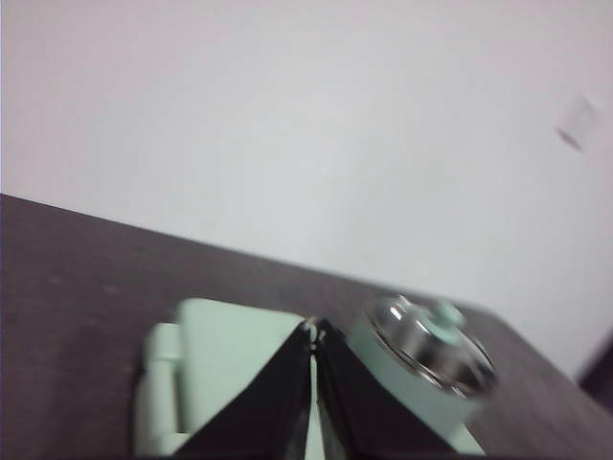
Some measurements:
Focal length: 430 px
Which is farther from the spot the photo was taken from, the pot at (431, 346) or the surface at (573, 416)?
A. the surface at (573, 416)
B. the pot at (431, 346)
A.
